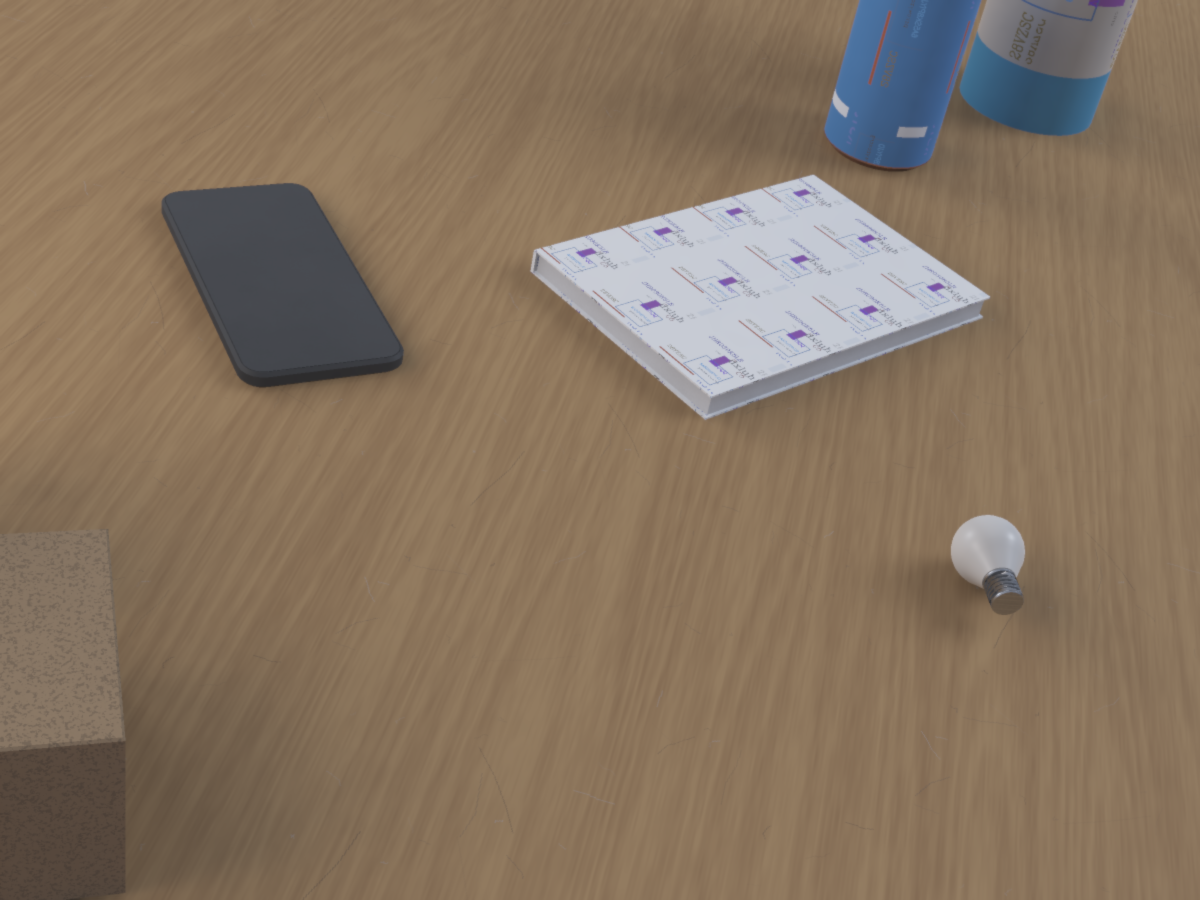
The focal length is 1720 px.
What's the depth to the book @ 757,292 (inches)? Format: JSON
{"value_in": 33.7}
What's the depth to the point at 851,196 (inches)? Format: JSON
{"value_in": 38.7}
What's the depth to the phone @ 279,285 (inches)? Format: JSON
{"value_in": 31.5}
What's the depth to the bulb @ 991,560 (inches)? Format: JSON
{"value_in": 27.7}
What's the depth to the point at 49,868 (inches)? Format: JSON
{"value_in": 20.5}
